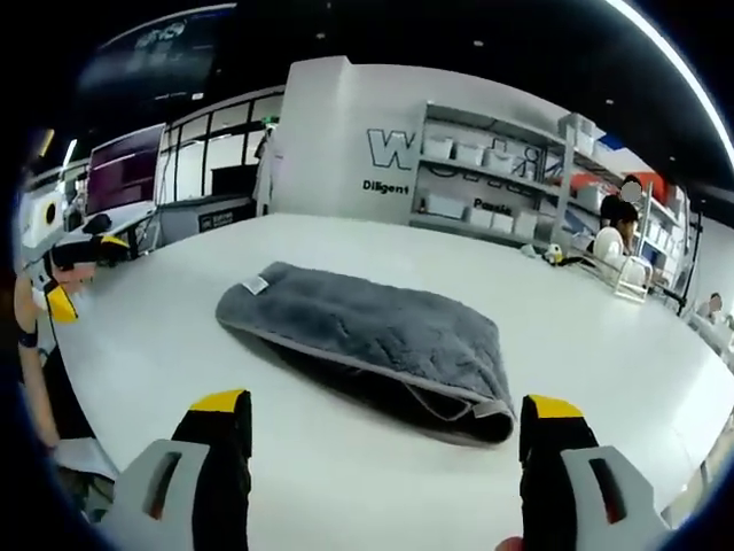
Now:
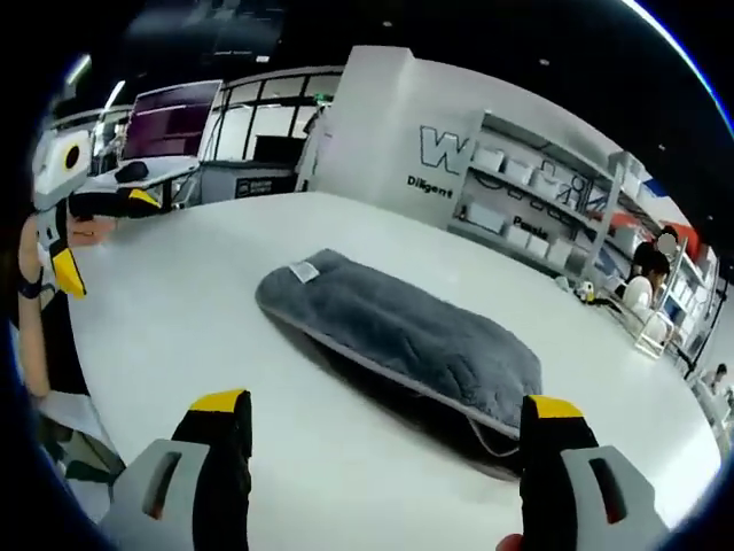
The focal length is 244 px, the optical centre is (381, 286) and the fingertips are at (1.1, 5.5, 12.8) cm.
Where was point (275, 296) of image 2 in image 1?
[229, 310]
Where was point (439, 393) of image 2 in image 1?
[371, 363]
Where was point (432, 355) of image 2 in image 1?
[363, 331]
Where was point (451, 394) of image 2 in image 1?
[381, 362]
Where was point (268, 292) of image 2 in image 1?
[224, 308]
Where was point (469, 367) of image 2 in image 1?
[398, 336]
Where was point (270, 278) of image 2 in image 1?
[225, 296]
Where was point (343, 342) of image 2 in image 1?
[286, 336]
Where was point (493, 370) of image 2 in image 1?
[426, 334]
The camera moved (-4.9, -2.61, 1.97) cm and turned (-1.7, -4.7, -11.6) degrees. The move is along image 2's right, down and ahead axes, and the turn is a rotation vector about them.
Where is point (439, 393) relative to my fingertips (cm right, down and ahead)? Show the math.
Same point in image 1: (371, 363)
Lens distortion: too large to triangulate
Depth ≈ 17.0 cm
Right of the camera ≈ 4.5 cm
Down from the camera ≈ 8.2 cm
Offset = (right, down, depth) − fingertips = (4.5, 8.2, 17.0) − (1.1, 5.5, 12.8) = (3.4, 2.7, 4.2) cm
Would closing now pinch that exact spot? no
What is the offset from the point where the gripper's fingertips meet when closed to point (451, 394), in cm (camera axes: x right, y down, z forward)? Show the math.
Same point in image 1: (381, 362)
Lens distortion: too large to triangulate
Depth ≈ 16.7 cm
Right of the camera ≈ 5.3 cm
Down from the camera ≈ 8.2 cm
Offset = (right, down, depth) − fingertips = (5.3, 8.2, 16.7) − (1.1, 5.5, 12.8) = (4.2, 2.7, 3.9) cm
Would closing now pinch that exact spot? no
